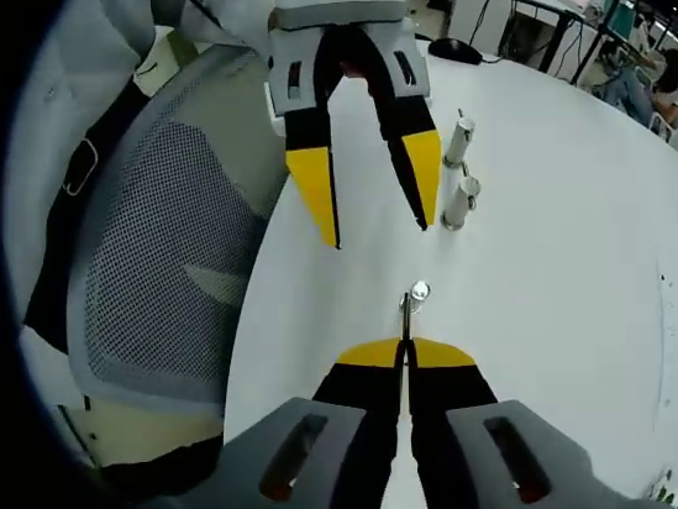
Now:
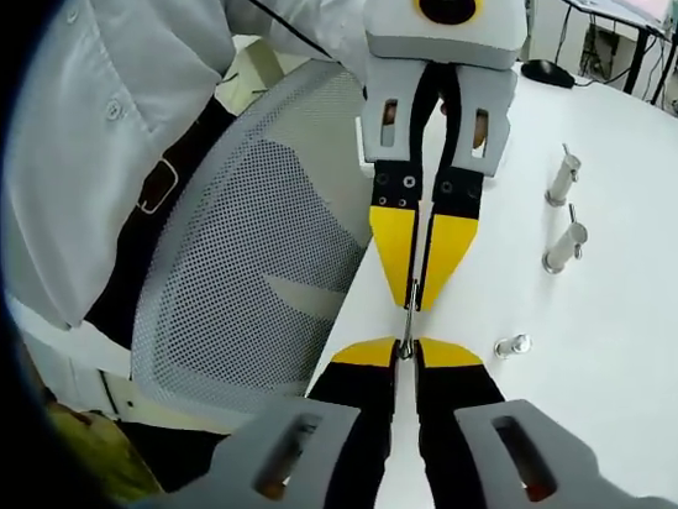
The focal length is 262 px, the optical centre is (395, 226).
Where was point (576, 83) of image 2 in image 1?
[483, 60]
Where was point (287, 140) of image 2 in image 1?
[197, 120]
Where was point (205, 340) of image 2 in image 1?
[132, 326]
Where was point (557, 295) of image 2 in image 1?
[460, 250]
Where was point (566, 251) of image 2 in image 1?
[461, 205]
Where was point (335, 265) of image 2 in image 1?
[243, 241]
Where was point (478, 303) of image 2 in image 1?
[381, 262]
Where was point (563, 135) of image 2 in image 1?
[463, 104]
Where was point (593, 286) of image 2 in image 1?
[497, 239]
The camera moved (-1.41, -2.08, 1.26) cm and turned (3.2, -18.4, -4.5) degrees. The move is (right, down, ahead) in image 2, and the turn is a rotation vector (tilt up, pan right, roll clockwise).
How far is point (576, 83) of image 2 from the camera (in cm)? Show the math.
In image 1: (483, 60)
Lens distortion: too large to triangulate
Estimated depth ≈ 37.0 cm
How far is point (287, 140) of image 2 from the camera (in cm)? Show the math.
In image 1: (197, 120)
Lens distortion: too large to triangulate
Estimated depth ≈ 23.7 cm
